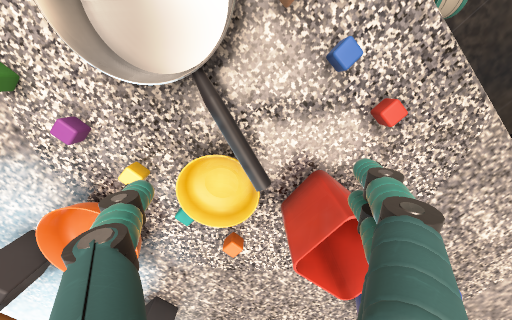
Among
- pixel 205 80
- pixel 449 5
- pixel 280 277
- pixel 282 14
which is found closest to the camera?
pixel 205 80

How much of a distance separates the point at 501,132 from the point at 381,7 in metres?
0.266

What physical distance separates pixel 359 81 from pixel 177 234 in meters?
0.386

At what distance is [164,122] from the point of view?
273 millimetres

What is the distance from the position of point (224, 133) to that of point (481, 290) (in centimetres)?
64.1

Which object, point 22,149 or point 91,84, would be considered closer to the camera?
point 91,84

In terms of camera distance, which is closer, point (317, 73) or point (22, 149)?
point (317, 73)

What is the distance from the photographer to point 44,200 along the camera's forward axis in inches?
12.51

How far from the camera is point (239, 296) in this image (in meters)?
0.407

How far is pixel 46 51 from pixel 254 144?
0.293m

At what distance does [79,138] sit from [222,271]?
334 mm

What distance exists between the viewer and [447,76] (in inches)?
9.98

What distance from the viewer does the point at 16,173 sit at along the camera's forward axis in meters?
0.300

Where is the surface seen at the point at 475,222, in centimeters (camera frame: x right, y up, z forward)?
(39.9, -11.4, 34.1)

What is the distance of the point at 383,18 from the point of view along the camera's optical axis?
230 mm

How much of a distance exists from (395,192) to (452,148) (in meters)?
0.326

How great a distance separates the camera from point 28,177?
30.2 cm

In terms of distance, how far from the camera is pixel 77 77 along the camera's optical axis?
0.822 feet

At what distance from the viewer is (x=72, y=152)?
0.944 feet

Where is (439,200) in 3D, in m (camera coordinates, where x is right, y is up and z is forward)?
(0.317, -0.070, 0.324)

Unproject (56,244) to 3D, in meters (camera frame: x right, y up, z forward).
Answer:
(-0.327, -0.139, 0.308)

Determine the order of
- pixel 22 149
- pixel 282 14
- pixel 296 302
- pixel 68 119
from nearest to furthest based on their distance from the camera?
pixel 282 14, pixel 68 119, pixel 22 149, pixel 296 302
